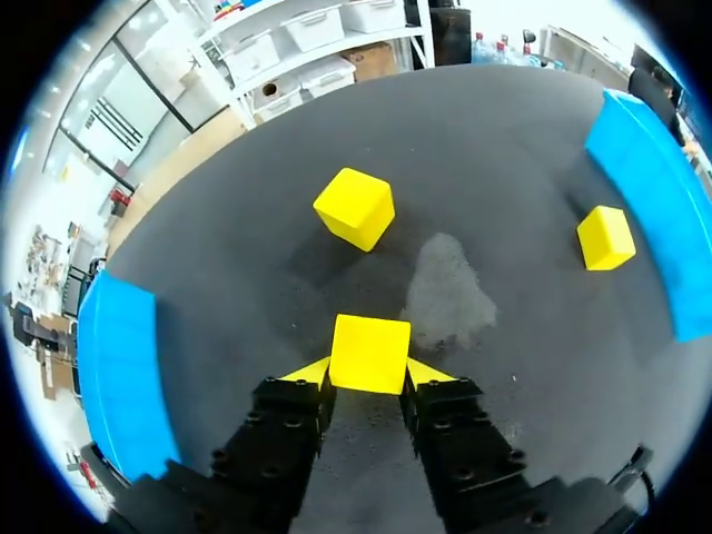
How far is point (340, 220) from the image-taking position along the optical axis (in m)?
0.112

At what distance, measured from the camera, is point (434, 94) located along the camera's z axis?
0.178 metres

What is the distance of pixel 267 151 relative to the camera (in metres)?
0.190

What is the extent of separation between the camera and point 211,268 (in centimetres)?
15.7

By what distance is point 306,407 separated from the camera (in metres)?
0.070

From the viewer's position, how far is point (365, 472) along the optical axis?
0.093m

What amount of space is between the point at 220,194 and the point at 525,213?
0.254m

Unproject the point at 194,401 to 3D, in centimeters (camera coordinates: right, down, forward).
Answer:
(-13.3, 9.9, 12.3)

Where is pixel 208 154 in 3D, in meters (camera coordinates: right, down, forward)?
(-1.462, -1.091, 1.595)

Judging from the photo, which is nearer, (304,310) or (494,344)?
(494,344)

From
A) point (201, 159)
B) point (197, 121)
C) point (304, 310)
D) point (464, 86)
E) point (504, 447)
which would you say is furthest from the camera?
point (197, 121)

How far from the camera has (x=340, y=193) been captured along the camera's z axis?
116mm

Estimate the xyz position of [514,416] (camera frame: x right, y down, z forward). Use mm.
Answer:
(79, 77, 89)

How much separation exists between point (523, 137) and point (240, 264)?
25.0 cm

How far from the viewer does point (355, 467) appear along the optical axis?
3.75 inches

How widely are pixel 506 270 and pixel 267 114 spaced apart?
4.572 ft

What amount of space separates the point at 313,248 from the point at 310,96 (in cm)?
134.3

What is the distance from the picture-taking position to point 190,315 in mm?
148

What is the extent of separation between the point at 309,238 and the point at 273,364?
0.081 metres

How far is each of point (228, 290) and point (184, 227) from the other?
0.380ft

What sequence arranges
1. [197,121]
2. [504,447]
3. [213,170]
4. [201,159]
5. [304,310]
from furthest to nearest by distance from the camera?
1. [197,121]
2. [201,159]
3. [213,170]
4. [304,310]
5. [504,447]

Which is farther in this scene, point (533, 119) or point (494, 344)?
point (533, 119)
